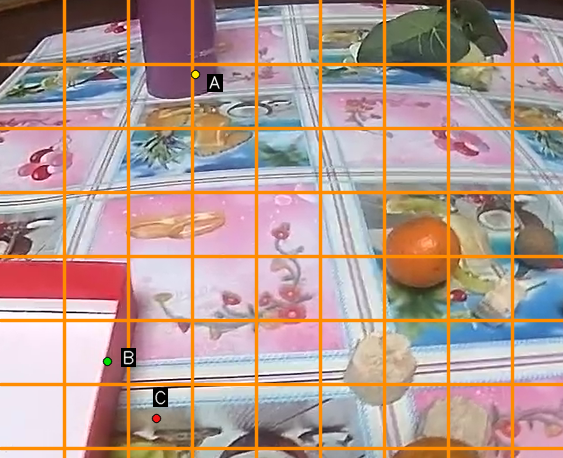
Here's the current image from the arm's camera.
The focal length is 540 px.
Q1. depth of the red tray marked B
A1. Close to 179mm.

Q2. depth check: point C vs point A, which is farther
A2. Point A sits farther back.

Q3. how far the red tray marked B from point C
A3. roughly 32mm

